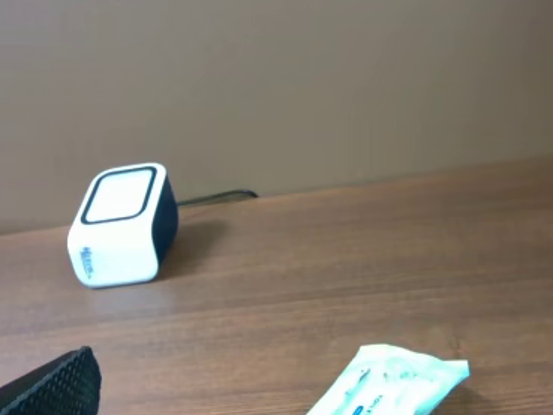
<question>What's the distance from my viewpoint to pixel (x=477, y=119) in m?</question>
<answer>0.567 m</answer>
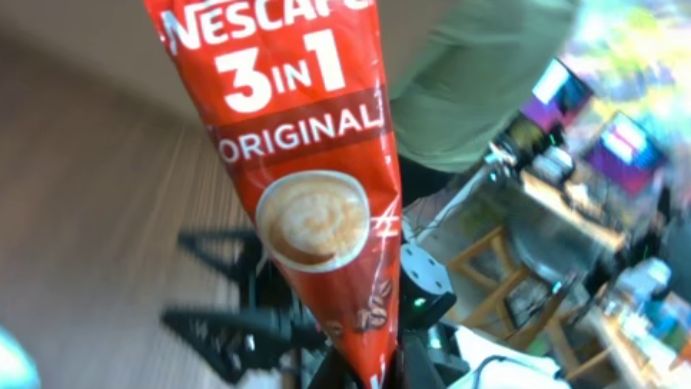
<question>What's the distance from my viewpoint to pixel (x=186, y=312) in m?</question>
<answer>0.332 m</answer>
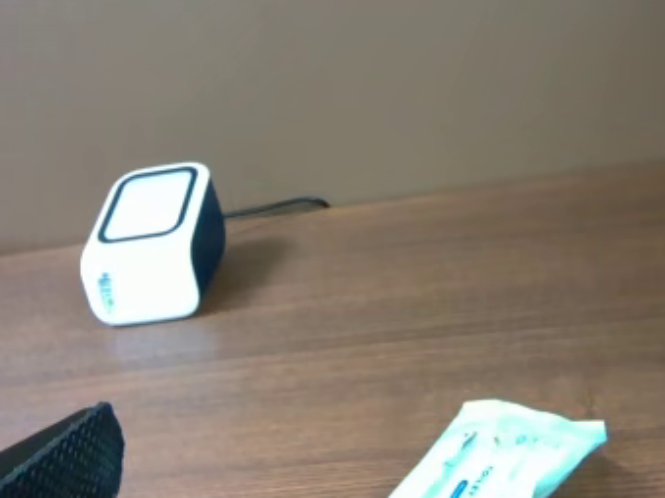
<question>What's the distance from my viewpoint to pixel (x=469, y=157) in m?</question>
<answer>0.602 m</answer>
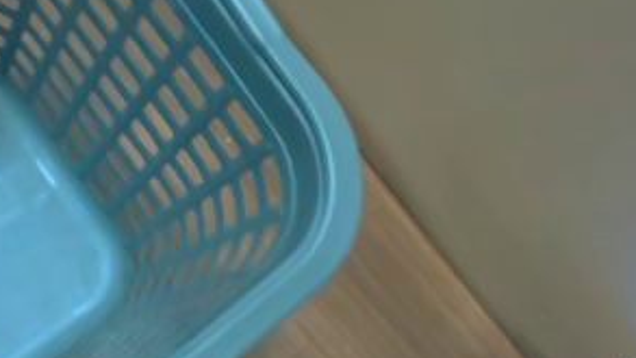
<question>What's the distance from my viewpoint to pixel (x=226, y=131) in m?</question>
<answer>0.404 m</answer>
